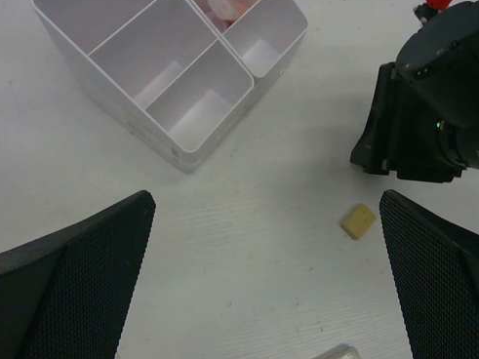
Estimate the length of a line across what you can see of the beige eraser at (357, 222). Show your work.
Physical span ~ 3.5 cm
Edge pixels: (347, 233), (370, 210)
Span in the image = sqrt((370 - 347)**2 + (233 - 210)**2) = 33 px
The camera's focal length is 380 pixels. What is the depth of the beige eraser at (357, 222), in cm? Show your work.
Depth = focal length * physical span / span in the image = 380 * 3.5 / 33 = 40.3 cm
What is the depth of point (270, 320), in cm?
35.2
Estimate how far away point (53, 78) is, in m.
0.376
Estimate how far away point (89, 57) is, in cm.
27.6
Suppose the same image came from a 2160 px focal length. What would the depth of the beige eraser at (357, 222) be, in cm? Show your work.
Depth = focal length * physical span / span in the image = 2160 * 3.5 / 33 = 229.1 cm
